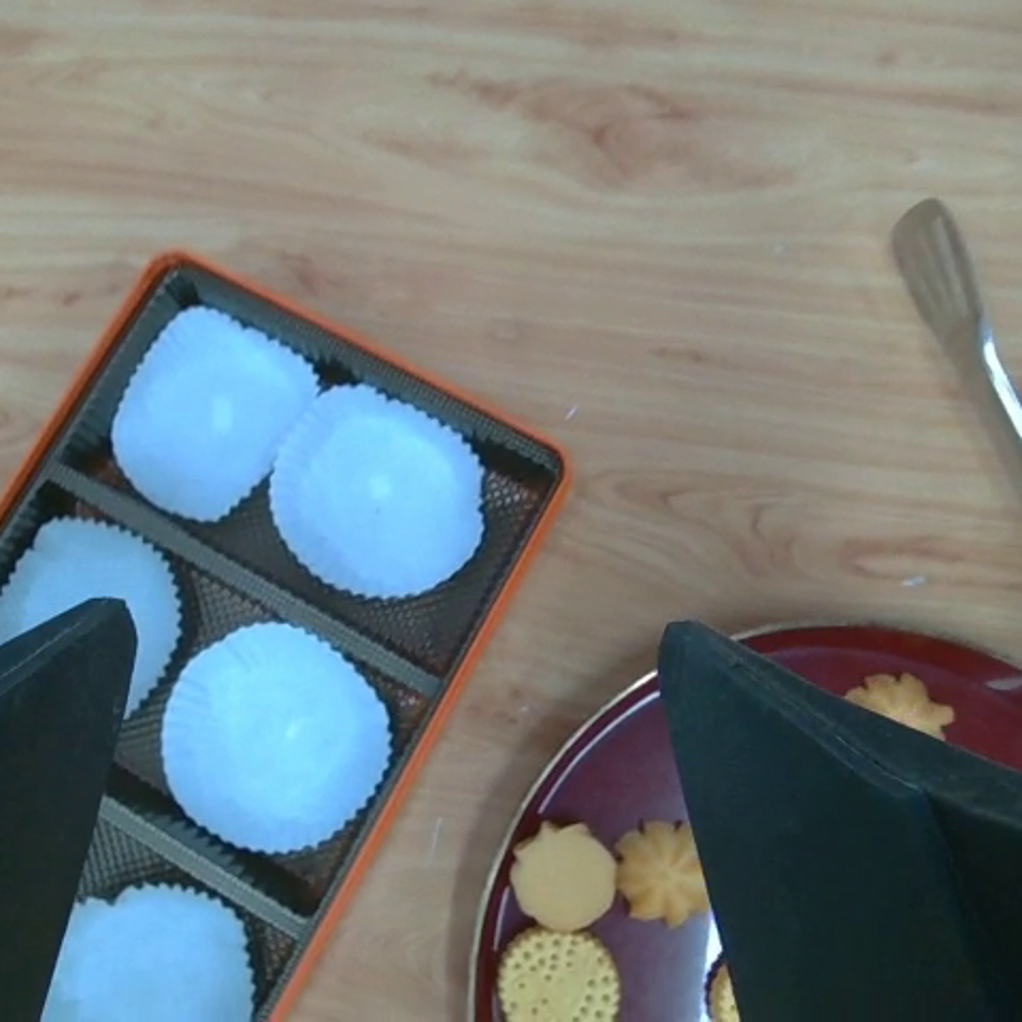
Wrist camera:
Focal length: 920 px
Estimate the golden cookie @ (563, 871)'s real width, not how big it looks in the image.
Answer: 41 millimeters
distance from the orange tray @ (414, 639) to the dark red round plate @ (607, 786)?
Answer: 102 millimeters
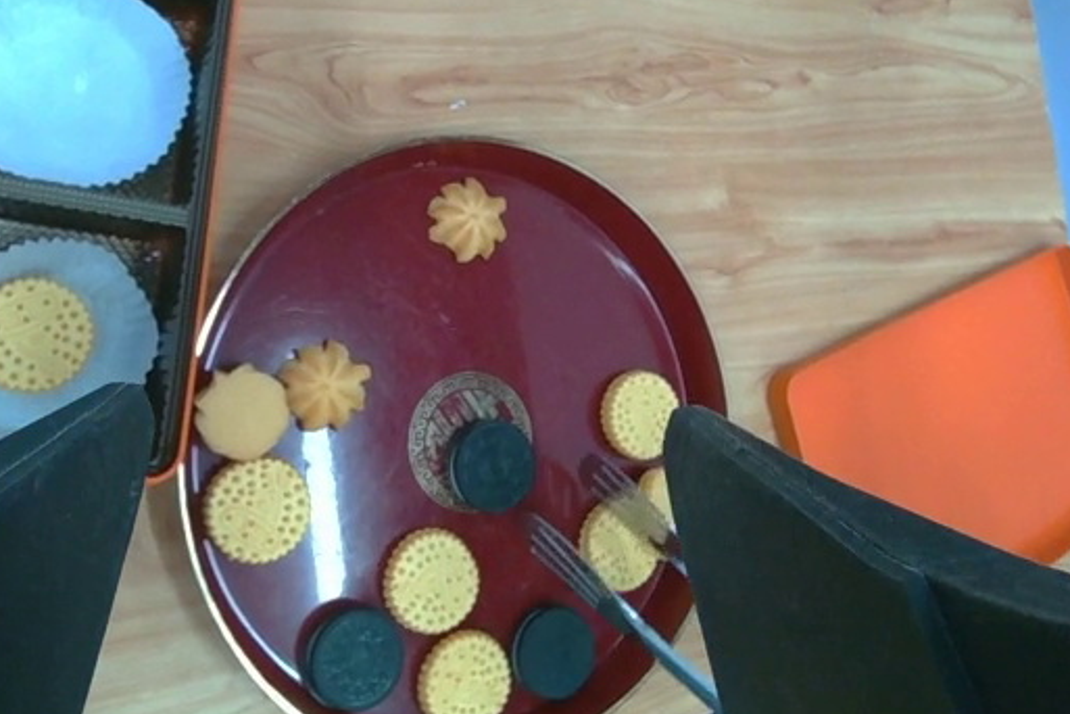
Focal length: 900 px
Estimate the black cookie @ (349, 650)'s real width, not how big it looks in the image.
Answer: 46 millimeters
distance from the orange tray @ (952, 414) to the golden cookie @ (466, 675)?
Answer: 402 millimeters
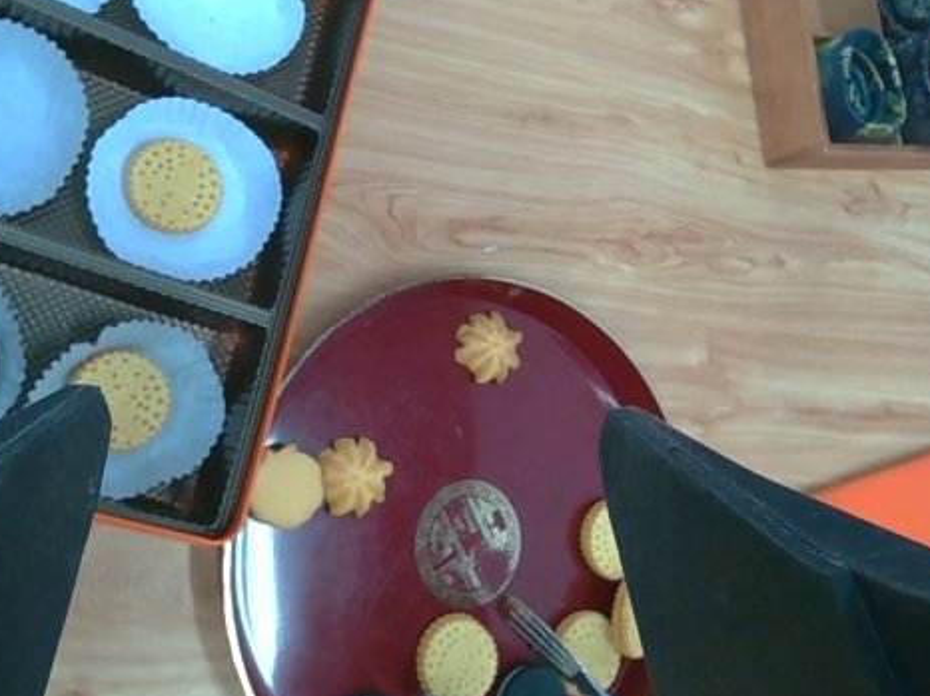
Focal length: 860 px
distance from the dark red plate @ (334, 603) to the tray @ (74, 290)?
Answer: 207 millimeters
